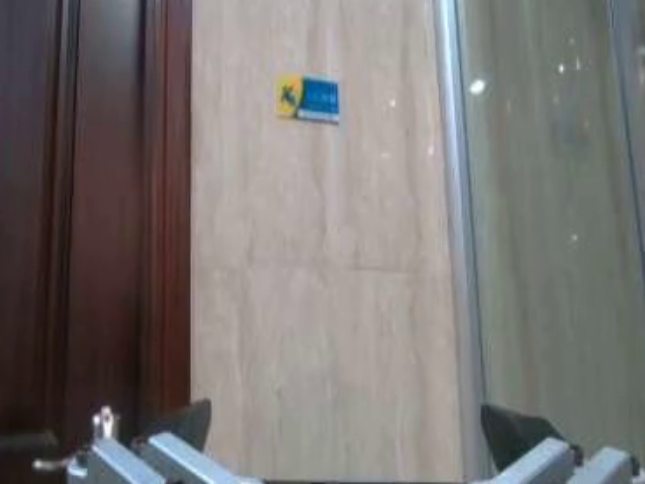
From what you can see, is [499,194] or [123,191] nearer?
[123,191]

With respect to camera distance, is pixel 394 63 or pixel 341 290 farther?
pixel 394 63

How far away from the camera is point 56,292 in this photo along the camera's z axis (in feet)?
3.026

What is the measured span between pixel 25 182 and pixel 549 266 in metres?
0.864

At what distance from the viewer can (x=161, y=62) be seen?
3.108 feet

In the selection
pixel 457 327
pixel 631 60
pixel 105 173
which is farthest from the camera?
pixel 457 327

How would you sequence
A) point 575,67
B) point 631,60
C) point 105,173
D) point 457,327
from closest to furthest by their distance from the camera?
point 631,60, point 575,67, point 105,173, point 457,327

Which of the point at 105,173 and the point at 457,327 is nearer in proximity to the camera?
the point at 105,173

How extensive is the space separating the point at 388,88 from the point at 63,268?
0.633 meters

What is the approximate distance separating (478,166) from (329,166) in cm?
29.5

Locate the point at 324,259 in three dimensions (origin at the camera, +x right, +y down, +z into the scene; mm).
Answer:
(2, 21, 998)

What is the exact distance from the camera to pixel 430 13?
115.8 centimetres

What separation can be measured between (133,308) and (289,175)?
31.3 centimetres

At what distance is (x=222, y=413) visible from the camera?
0.902 metres

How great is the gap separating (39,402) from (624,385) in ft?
2.838

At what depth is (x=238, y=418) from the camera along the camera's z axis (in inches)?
35.63

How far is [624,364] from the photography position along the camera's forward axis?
30.38 inches

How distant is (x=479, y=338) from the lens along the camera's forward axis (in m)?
1.045

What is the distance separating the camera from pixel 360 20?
1098mm

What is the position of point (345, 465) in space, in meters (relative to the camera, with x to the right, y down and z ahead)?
(0.038, 0.280, 0.959)

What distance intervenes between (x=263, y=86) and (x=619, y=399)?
26.51 inches

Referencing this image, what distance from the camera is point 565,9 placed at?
3.005 feet

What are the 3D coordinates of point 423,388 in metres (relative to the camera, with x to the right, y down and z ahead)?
(0.181, 0.196, 1.025)
